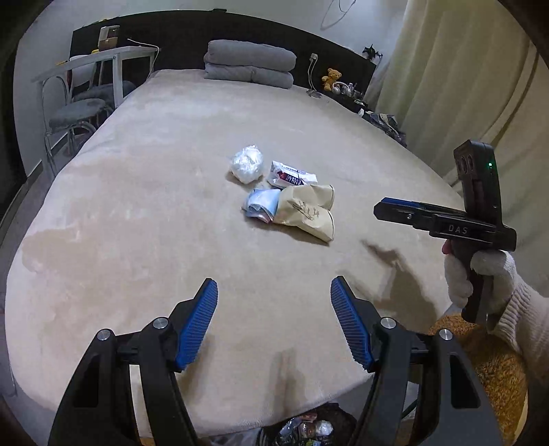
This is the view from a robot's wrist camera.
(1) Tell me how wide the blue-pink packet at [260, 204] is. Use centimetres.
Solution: 4.0 cm
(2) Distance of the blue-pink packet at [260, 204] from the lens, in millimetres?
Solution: 251 mm
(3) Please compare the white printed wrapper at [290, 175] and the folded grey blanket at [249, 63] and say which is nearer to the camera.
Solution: the white printed wrapper
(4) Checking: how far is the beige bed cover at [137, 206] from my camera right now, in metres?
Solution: 0.226 m
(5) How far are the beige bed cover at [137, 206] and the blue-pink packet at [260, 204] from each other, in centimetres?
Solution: 15.9 cm
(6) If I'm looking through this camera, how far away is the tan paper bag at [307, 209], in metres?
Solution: 0.264 m
